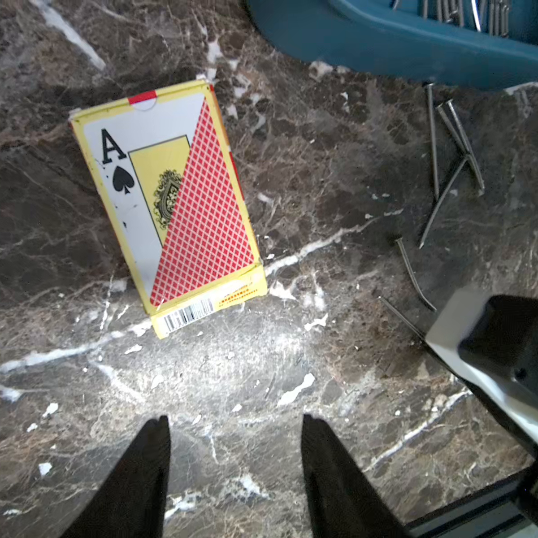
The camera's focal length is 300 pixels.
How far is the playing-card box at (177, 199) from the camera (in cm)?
14.3
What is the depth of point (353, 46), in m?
0.147
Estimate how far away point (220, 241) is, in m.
0.156
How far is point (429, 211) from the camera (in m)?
0.222
